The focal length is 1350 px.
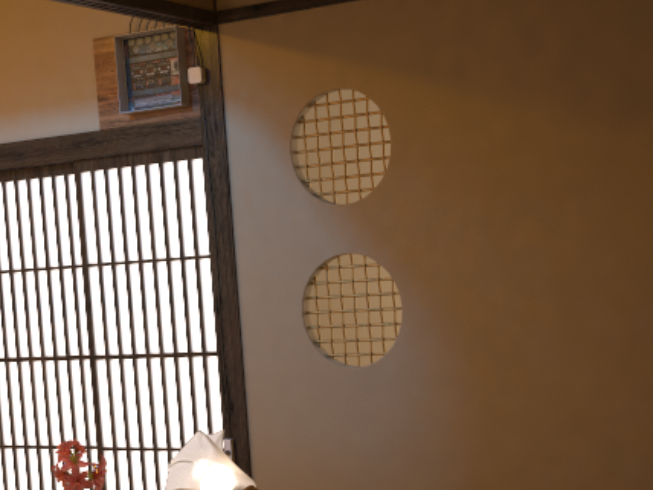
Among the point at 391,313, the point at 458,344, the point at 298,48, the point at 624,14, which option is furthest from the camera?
the point at 391,313

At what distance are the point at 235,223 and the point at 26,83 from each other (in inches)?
46.5

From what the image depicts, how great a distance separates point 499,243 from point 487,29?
728mm

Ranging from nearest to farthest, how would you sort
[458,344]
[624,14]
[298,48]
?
1. [624,14]
2. [458,344]
3. [298,48]

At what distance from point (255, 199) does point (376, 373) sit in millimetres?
817

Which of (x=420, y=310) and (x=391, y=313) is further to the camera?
(x=391, y=313)

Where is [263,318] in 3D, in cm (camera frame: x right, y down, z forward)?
(-24, 28, 515)

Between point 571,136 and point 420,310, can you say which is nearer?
point 571,136

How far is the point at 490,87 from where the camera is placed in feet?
15.3

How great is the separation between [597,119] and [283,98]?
1.23 metres

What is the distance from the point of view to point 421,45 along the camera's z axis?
4786mm

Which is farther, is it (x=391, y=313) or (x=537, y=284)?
(x=391, y=313)

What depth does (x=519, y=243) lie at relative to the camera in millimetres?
4613

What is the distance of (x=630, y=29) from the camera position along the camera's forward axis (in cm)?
440

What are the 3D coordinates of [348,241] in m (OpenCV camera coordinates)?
(0.08, -0.01, 4.96)

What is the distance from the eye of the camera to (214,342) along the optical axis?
713 centimetres

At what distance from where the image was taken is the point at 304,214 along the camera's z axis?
5049 millimetres

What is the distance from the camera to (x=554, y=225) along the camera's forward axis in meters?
4.55

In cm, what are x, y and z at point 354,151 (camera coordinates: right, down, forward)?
(13, -42, 625)

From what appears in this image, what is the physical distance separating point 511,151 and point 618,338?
732 mm

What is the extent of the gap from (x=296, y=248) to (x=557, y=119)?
1.12m

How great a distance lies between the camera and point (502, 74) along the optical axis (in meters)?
4.63

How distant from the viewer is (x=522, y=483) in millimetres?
4624
